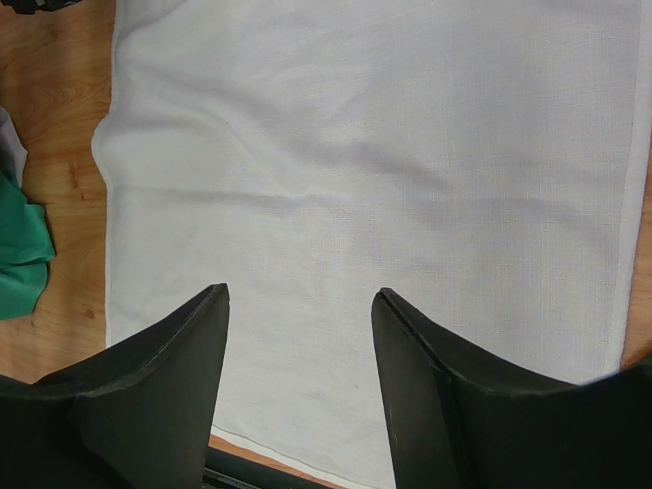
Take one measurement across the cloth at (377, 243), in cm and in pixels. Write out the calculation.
Physical size ~ 48.8 cm
Opposite edges: (106, 243), (635, 243)
Size in pixels = 635 - 106 = 529 px
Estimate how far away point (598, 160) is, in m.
0.268
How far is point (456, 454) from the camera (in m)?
0.066
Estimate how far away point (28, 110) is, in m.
0.571
